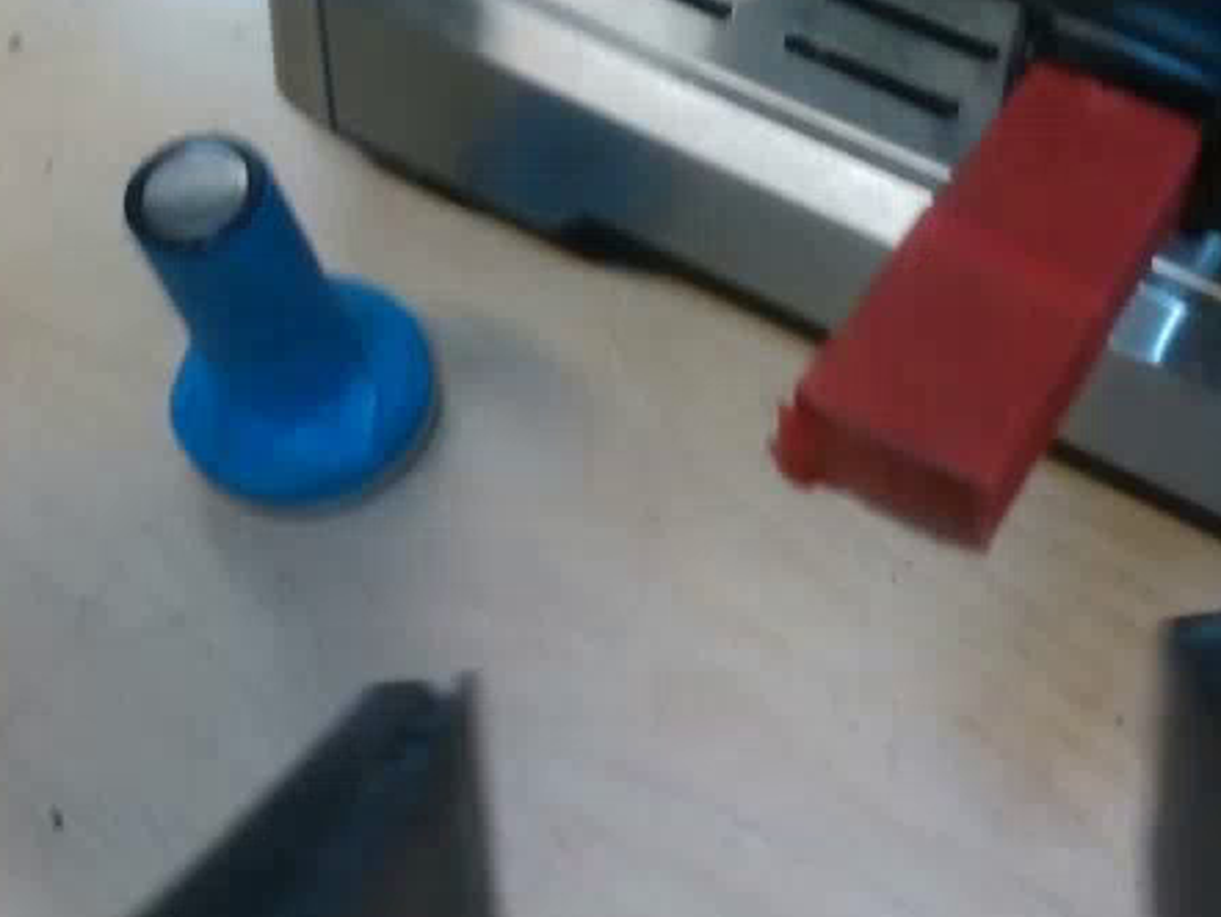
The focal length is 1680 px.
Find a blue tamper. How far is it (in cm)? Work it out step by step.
Pixel: (277, 349)
Edges: (126, 206), (387, 476)
Span in pixels = √((387 − 126)² + (476 − 206)²) = 376 px
Actual span ≈ 7.2 cm
Depth = focal length × actual span / span in pixels = 1680 × 7.2 / 376 = 32.2 cm
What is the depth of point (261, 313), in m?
0.301
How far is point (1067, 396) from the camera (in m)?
0.163
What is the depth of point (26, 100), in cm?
39.6
